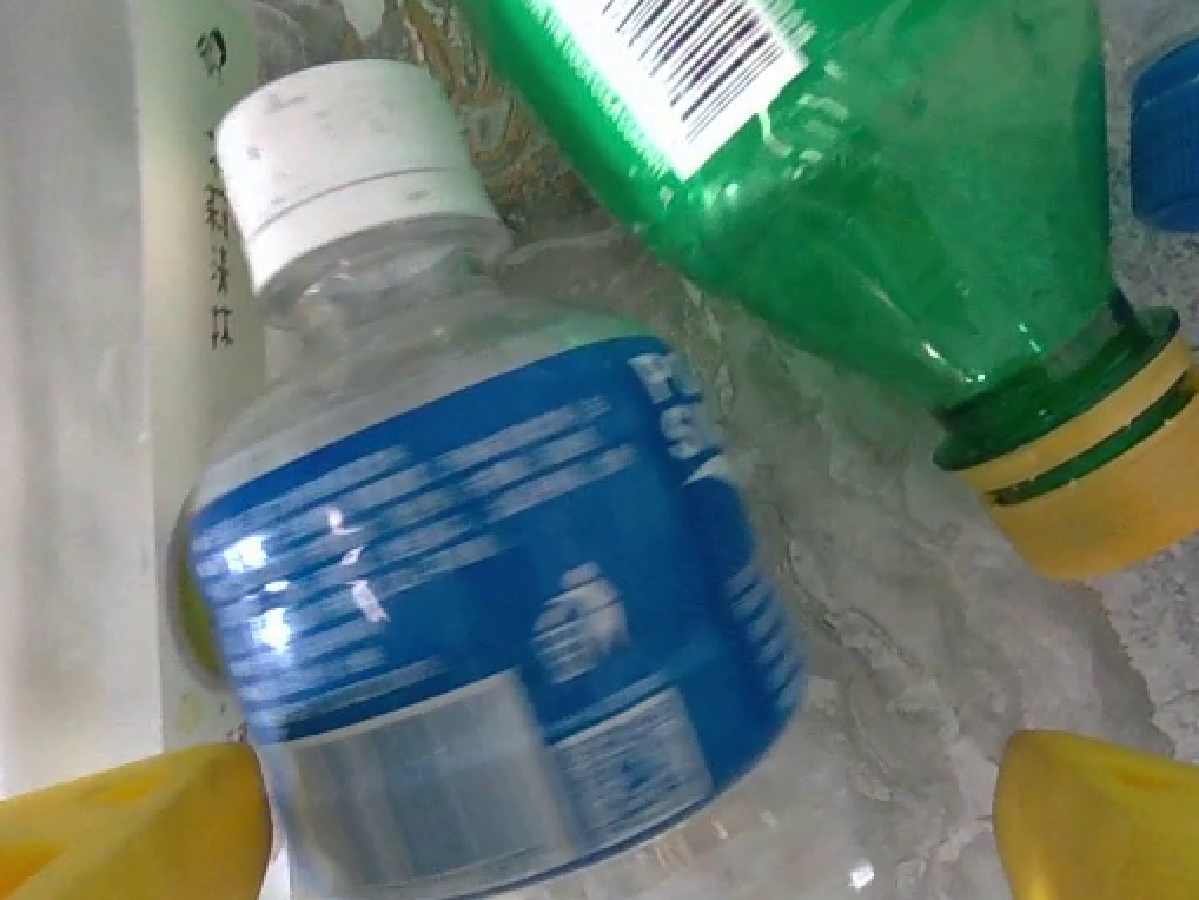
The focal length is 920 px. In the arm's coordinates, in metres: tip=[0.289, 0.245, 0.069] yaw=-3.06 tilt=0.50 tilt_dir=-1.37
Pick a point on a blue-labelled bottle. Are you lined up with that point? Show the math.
Blue-labelled bottle: at (491, 623)
Spot straight below the gripper: (633, 782)
Error right in the image ≈ -0.012 m
Error up in the image ≈ 0.018 m
Image right, in the arm's axes = (cos(yaw), sin(yaw)) = (cos(-3.06), sin(-3.06)) = (-0.997, -0.082)
Image up, in the arm's axes = (-sin(yaw), cos(yaw)) = (0.082, -0.997)
Move = error right × image right + error up × image up = -0.012 × (-0.997, -0.082) + 0.018 × (0.082, -0.997) = (0.013, -0.017) m
New position = tip + move = (0.289, 0.245) + (0.013, -0.017) = (0.302, 0.228) m
Length of the move = √(0.013² + (-0.017)²) = 0.021 m
Lined up (within 0.02 m)? 0.021 ≥ 0.02, so no
